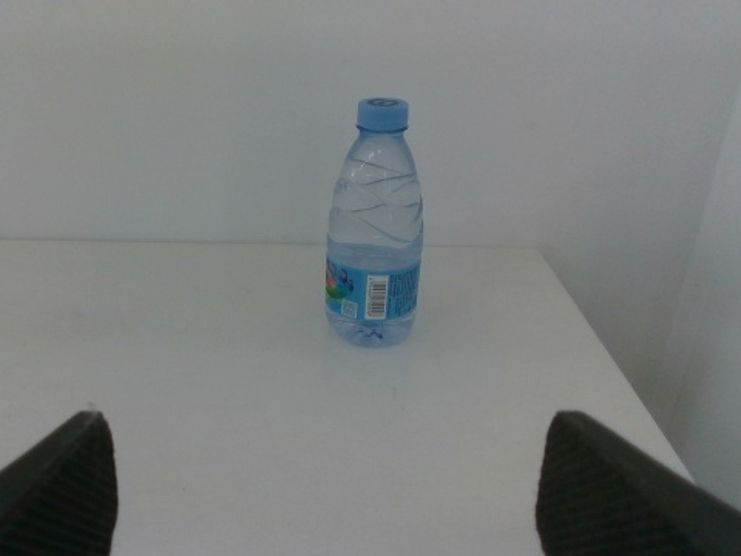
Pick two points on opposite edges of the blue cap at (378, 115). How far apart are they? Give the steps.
Real size ≈ 2.9 cm
Endpoints: (358, 115), (406, 115)
Apparent size = 406 − 358 = 48 px
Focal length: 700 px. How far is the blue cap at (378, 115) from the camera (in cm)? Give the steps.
Depth = focal length × real size ÷ apparent size = 700 × 2.9 ÷ 48 = 42.3 cm
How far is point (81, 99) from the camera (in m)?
0.588
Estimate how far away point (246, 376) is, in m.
0.457
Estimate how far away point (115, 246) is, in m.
0.641
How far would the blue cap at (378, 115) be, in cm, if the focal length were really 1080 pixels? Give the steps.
Depth = focal length × real size ÷ apparent size = 1080 × 2.9 ÷ 48 = 65.2 cm
